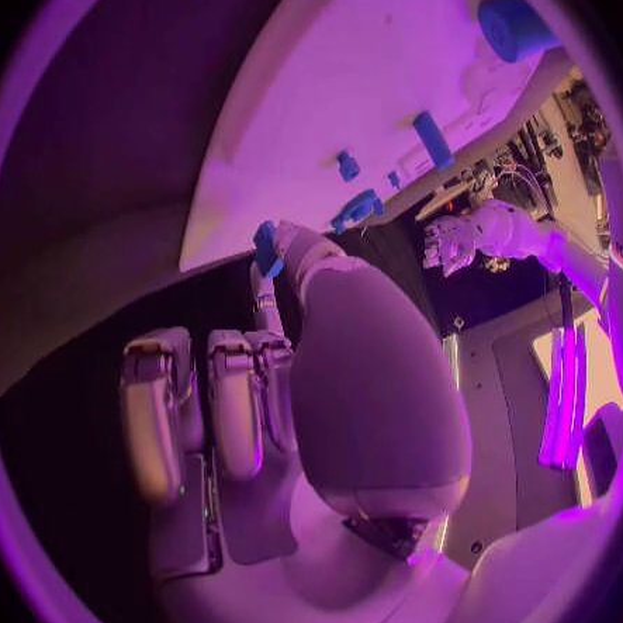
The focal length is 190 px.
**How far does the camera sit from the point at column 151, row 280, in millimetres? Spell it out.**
One hundred thirty-six millimetres.

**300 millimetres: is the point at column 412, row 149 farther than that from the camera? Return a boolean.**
False

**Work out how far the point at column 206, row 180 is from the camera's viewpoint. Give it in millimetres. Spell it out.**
Eighty-seven millimetres.

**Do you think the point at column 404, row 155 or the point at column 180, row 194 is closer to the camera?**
The point at column 180, row 194.

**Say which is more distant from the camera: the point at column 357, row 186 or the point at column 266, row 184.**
The point at column 357, row 186.

